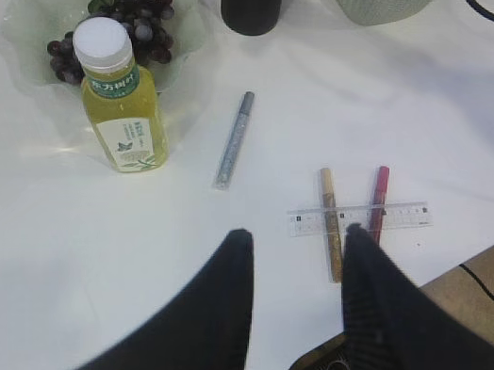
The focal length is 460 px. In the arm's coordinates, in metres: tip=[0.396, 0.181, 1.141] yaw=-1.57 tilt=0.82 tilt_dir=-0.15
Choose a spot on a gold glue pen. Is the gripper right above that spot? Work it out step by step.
Gold glue pen: pixel (327, 193)
Going straight down, the gripper lands at: (231, 331)
Offset right in the image ≈ 0.099 m
Offset up in the image ≈ 0.146 m
Image right, in the arm's axes = (cos(yaw), sin(yaw)) = (cos(-1.57), sin(-1.57)) = (0.001, -1.000)
Image up, in the arm's axes = (-sin(yaw), cos(yaw)) = (1.000, 0.001)
Move = offset right * image right + offset up * image up = 0.099 * (0.001, -1.000) + 0.146 * (1.000, 0.001) = (0.146, -0.099) m
New position = tip + move = (0.396, 0.181) + (0.146, -0.099) = (0.542, 0.082) m
Length of the move = sqrt(0.146^2 + (-0.099)^2) = 0.176 m
Lined up (within 0.02 m)? 0.176 >= 0.02, so no
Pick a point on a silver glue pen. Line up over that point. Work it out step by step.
Silver glue pen: pixel (235, 140)
Going straight down, the gripper lands at: (231, 331)
Offset right in the image ≈ -0.009 m
Offset up in the image ≈ 0.204 m
Image right, in the arm's axes = (cos(yaw), sin(yaw)) = (cos(-1.57), sin(-1.57)) = (0.001, -1.000)
Image up, in the arm's axes = (-sin(yaw), cos(yaw)) = (1.000, 0.001)
Move = offset right * image right + offset up * image up = -0.009 * (0.001, -1.000) + 0.204 * (1.000, 0.001) = (0.204, 0.009) m
New position = tip + move = (0.396, 0.181) + (0.204, 0.009) = (0.600, 0.190) m
Length of the move = sqrt(0.204^2 + 0.009^2) = 0.204 m
Already lined up (within 0.02 m)? 0.204 >= 0.02, so no
